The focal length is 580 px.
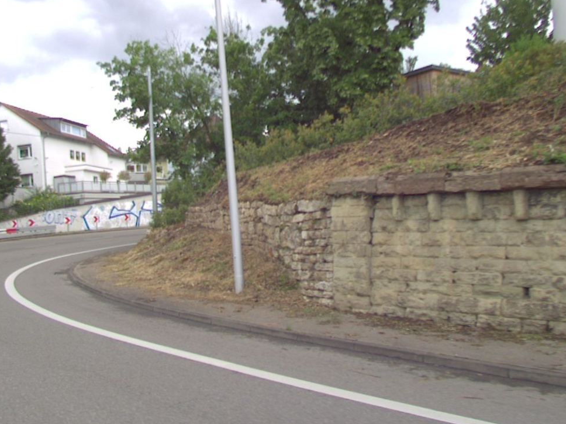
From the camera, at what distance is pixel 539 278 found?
811cm

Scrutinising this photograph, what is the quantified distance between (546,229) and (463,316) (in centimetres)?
161

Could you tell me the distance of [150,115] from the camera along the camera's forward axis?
3247 cm

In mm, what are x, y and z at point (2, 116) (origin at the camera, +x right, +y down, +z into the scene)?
(-27073, -9007, 53962)

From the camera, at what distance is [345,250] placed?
10.0 metres

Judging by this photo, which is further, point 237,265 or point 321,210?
point 237,265

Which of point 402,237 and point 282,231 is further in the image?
point 282,231

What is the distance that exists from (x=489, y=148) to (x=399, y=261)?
2.28 meters

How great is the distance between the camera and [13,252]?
31731mm

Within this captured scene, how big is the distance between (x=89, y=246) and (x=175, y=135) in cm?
1096

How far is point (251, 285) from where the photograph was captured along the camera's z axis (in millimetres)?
12215

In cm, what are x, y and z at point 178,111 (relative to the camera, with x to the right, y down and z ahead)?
(-545, -510, 3000)

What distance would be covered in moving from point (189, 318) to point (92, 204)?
4520cm

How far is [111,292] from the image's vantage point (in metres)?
14.0

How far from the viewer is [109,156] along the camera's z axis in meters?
61.3

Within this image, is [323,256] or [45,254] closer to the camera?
[323,256]

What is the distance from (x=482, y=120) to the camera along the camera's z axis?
1164 centimetres

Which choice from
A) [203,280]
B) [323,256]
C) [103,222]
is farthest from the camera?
[103,222]

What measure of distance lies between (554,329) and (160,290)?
860cm

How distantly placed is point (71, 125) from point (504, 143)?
55479mm

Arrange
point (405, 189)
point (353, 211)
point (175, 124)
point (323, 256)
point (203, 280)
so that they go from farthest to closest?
point (175, 124), point (203, 280), point (323, 256), point (353, 211), point (405, 189)

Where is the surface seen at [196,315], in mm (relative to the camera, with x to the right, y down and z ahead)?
(-1584, 1827, 10455)

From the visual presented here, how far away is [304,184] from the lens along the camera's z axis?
1250cm
